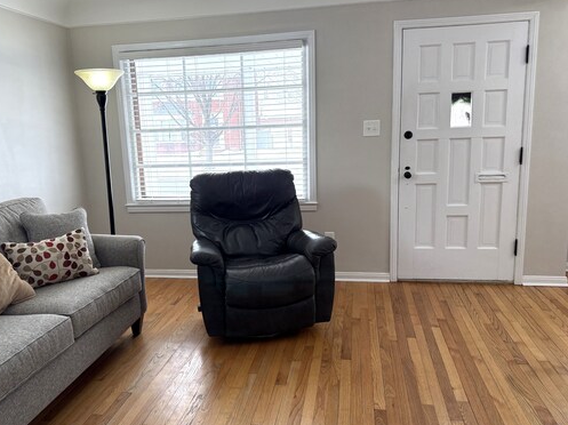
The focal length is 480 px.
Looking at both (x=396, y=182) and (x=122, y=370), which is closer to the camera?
(x=122, y=370)

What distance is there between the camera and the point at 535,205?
380cm

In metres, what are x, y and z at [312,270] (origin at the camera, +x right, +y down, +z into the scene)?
(0.17, 0.35, 2.89)

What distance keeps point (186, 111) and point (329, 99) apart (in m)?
1.20

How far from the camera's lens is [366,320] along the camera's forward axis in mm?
3222

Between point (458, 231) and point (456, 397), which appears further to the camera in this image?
point (458, 231)

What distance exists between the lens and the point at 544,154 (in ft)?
12.2

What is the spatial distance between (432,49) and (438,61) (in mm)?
96

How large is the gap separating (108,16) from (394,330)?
3326 mm

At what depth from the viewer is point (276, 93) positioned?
3922mm

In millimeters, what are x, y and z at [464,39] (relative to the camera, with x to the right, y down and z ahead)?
(1329, -1278, 3636)

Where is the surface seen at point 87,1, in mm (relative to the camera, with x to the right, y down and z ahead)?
(-1624, -1740, 3890)

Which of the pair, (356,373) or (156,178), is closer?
(356,373)

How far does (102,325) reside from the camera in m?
2.52

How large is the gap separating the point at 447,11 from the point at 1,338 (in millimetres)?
3547

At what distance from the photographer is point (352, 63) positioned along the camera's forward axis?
3.78 m

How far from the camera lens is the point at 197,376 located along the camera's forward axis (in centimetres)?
251

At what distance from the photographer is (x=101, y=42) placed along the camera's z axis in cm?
398

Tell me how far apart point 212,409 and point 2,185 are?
219 cm

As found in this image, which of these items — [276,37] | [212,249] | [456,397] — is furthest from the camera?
[276,37]

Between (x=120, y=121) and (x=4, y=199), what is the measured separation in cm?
123

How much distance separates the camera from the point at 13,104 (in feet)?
10.9

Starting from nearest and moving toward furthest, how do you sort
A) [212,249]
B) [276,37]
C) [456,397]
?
[456,397]
[212,249]
[276,37]
